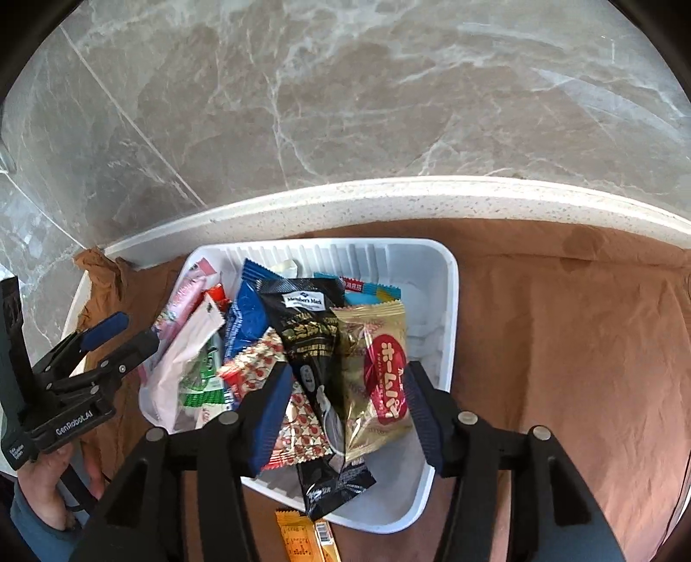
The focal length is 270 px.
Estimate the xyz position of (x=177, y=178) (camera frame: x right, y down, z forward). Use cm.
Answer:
(-15.9, -11.3, 19.4)

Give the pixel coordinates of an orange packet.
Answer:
[298,536]

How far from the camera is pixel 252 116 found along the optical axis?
0.138m

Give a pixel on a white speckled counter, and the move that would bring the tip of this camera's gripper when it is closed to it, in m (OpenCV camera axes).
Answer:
(389, 195), offset (0.030, -0.110, 0.048)

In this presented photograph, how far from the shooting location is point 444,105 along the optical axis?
115 mm

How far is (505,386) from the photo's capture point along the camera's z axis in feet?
0.484

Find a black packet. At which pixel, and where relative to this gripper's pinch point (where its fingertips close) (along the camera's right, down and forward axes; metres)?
(311, 329), offset (-0.020, -0.019, 0.012)

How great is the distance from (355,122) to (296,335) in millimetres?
134

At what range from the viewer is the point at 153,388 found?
0.144 meters

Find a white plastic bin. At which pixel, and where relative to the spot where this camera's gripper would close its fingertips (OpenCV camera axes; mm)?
(451, 303), offset (66, -33, 30)

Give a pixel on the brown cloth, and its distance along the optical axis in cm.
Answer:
(562, 346), 14.3 cm

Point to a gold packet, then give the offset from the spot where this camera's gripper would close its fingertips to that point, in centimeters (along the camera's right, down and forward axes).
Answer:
(380, 372), offset (1.7, 0.3, 0.5)

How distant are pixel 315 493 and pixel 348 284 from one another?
133 millimetres

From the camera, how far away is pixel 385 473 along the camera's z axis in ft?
0.480

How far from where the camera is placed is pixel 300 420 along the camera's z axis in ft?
0.429

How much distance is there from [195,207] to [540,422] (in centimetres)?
35.6

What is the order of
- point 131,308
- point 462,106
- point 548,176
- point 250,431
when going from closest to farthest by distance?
point 250,431
point 462,106
point 548,176
point 131,308

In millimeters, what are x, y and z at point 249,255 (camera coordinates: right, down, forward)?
(-92, -40, 238)

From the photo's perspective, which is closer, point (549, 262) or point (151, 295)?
point (549, 262)

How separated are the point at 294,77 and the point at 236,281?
0.199 meters

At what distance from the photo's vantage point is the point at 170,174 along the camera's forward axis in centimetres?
18.8

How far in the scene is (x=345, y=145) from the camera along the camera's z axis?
15.7cm

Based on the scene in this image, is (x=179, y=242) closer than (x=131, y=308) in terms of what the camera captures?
Yes
